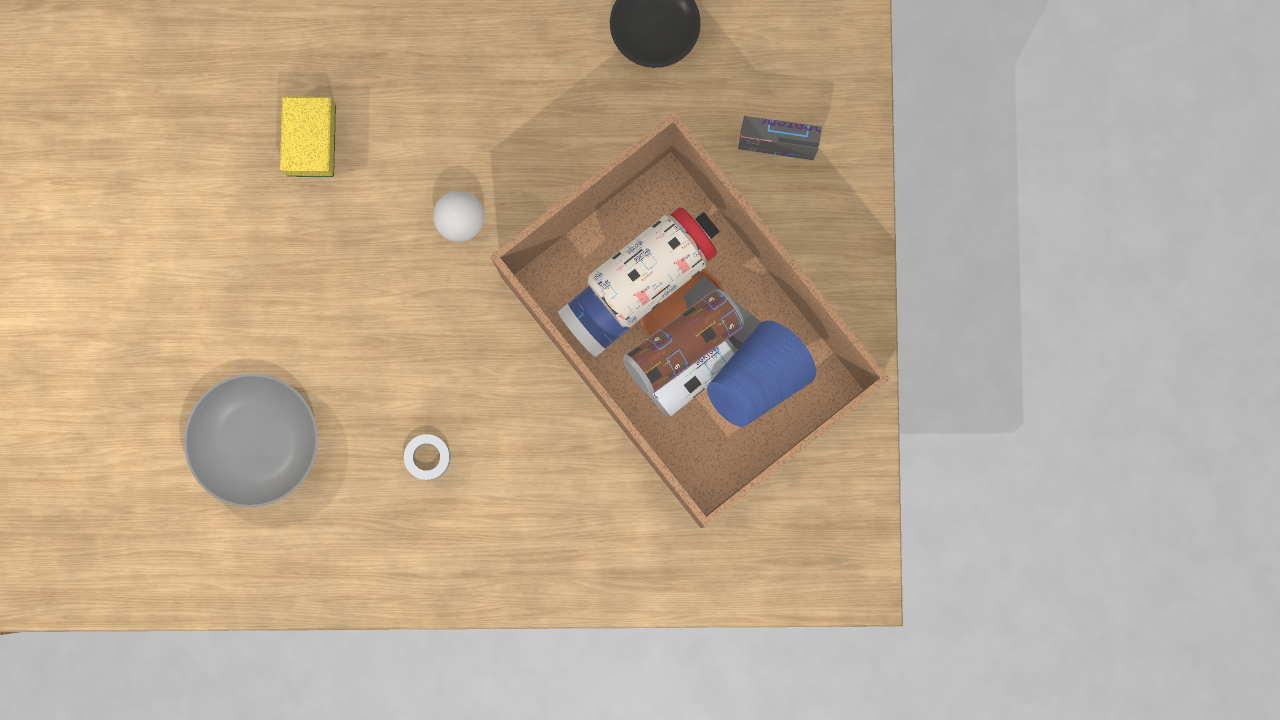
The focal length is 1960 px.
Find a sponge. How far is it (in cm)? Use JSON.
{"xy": [307, 136], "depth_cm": 230.4}
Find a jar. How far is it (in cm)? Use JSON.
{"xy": [652, 267], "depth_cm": 215.3}
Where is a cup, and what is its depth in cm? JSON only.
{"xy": [761, 374], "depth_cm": 215.4}
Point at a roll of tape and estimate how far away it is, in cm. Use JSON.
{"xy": [414, 448], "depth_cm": 229.2}
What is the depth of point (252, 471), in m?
2.304
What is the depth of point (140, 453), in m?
2.311
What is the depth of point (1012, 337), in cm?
311.9
